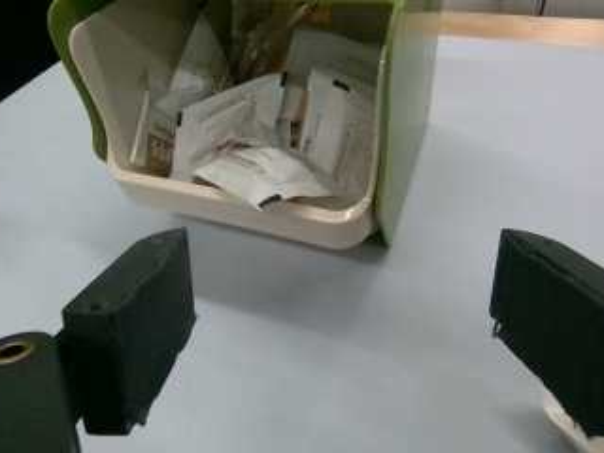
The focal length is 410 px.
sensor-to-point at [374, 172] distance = 14.9 centimetres.
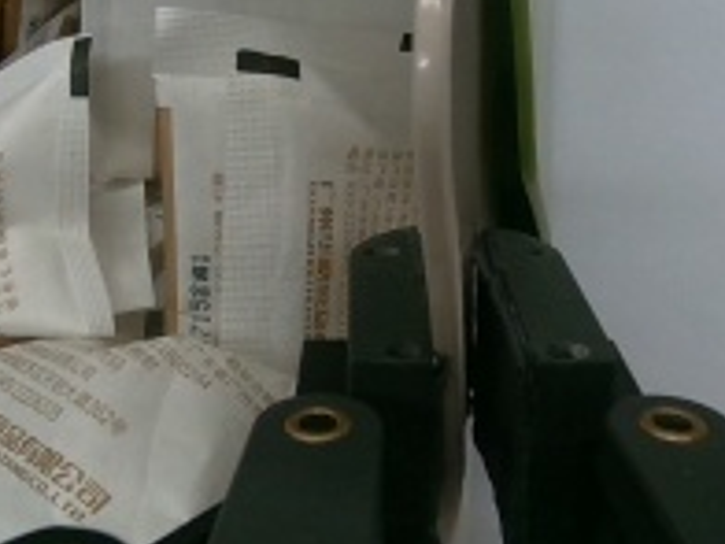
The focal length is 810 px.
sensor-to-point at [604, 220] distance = 17.7 centimetres.
